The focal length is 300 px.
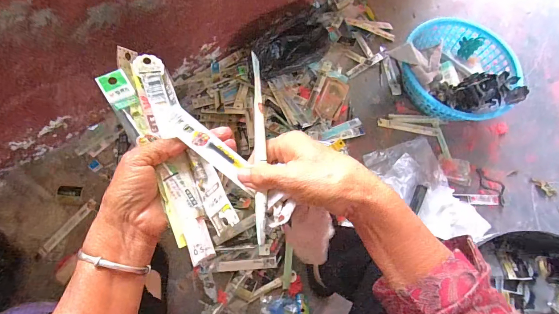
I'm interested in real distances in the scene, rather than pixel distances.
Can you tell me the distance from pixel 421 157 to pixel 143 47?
0.78 m

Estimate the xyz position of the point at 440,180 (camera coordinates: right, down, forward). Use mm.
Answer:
(416, 62, 781)

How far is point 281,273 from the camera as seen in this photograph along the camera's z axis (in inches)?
27.50

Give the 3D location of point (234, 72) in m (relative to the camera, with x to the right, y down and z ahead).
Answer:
(-0.131, -0.245, 0.860)

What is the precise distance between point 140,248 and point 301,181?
0.15 m

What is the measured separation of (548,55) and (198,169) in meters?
1.20

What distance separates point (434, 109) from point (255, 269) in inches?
24.99

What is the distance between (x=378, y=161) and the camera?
32.12 inches

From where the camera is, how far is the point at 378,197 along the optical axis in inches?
9.14

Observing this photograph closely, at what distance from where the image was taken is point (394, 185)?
769 millimetres

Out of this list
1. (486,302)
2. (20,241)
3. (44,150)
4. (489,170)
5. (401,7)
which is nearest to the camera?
(486,302)

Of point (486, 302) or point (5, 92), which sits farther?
point (5, 92)

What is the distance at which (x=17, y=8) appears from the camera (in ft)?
1.65

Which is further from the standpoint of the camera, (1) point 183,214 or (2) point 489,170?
(2) point 489,170

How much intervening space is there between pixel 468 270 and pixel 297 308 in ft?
1.69

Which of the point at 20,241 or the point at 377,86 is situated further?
the point at 377,86

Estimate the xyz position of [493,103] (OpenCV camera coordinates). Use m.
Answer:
(0.557, -0.139, 0.795)

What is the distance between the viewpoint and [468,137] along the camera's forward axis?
86.7 cm

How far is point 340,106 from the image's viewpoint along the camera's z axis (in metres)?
0.88

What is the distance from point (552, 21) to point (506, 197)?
66.0 centimetres

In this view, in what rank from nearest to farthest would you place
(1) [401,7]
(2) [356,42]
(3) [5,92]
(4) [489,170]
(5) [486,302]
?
(5) [486,302], (3) [5,92], (4) [489,170], (2) [356,42], (1) [401,7]

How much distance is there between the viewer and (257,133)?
0.27 meters

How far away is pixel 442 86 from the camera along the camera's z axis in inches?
31.07
